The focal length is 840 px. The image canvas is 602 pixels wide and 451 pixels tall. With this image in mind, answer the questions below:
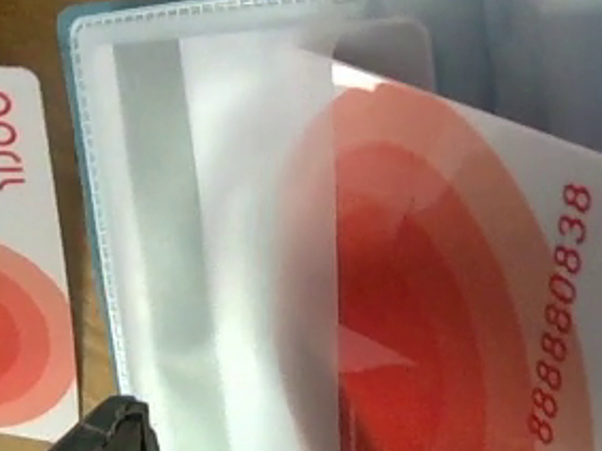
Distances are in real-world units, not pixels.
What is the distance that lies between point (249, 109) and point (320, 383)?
3.3 cm

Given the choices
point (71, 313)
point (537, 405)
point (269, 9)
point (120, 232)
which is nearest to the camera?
point (537, 405)

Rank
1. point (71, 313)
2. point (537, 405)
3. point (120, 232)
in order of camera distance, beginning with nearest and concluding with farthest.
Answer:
point (537, 405) < point (120, 232) < point (71, 313)

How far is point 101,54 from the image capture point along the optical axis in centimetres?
11.7

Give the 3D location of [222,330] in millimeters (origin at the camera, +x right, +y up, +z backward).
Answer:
(-11, -14, -113)

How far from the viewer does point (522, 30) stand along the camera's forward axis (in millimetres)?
88

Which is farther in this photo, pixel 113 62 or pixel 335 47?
pixel 113 62

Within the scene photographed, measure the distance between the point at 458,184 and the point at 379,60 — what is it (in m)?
0.02

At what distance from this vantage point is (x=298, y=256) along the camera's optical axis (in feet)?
0.32

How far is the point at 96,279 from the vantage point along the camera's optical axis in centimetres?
15.9

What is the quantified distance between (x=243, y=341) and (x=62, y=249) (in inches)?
2.66

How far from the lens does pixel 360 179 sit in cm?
8.7

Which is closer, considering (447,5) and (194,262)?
(447,5)

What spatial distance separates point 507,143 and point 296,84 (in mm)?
29

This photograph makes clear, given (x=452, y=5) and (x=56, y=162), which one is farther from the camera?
(x=56, y=162)

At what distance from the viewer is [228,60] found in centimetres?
10.2

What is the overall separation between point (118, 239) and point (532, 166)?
73mm

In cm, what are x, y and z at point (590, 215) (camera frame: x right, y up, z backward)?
(2.4, 0.1, -6.8)

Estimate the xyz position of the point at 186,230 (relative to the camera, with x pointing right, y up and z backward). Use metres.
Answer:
(-0.016, -0.001, -0.115)

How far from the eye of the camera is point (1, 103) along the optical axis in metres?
0.13

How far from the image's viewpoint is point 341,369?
9.4 cm

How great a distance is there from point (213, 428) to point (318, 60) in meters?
0.06

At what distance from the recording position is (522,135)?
0.07 meters
